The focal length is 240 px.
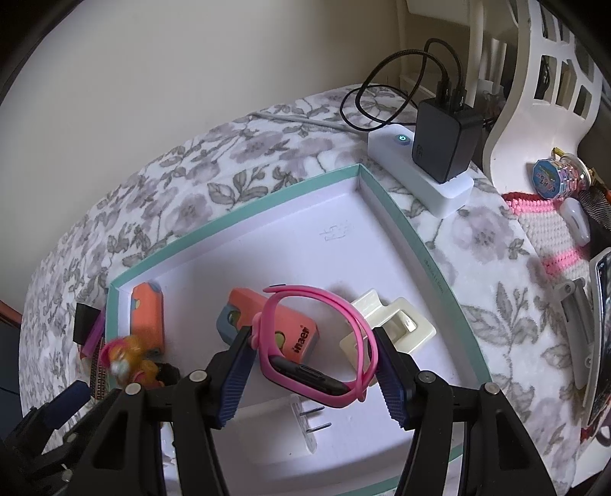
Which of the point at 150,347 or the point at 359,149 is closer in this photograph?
the point at 150,347

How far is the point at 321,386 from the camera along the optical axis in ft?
0.31

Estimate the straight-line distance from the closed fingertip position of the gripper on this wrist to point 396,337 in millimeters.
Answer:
52

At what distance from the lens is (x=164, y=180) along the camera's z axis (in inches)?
11.80

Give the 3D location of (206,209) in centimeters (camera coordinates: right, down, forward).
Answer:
(-11.7, -6.8, 24.3)

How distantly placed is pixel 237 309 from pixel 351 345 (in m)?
0.08

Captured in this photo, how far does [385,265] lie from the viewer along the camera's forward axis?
175mm

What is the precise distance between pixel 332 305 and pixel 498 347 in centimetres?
14.7

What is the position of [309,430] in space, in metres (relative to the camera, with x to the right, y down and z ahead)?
(0.000, 0.104, 0.126)

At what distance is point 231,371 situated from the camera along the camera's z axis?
0.08 meters

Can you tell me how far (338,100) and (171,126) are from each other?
1.028 ft

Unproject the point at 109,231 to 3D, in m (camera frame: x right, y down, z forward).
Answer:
(-0.340, -0.064, 0.287)

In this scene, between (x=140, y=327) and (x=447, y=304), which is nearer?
(x=447, y=304)

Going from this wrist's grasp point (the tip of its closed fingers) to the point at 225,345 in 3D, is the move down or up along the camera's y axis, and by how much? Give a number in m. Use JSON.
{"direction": "down", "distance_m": 0.023}

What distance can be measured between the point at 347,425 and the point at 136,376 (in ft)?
0.49

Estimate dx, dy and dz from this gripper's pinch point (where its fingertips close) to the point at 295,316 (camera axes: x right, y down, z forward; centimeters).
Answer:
(-1.0, -0.6, 2.1)

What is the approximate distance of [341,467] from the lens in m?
0.12

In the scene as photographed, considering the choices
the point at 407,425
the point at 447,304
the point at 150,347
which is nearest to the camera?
the point at 407,425

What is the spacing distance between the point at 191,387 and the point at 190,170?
319mm

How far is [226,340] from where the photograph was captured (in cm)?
15.5

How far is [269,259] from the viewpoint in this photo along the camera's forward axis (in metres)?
0.20

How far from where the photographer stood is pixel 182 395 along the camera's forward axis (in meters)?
0.06

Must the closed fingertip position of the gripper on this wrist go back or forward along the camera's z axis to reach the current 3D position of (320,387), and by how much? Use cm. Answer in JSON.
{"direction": "back", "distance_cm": 3.4}

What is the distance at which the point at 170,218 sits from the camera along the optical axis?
0.826 ft

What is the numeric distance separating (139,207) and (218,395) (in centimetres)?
34.8

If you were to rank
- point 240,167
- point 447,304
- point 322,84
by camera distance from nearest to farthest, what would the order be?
point 447,304
point 240,167
point 322,84

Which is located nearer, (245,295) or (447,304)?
(447,304)
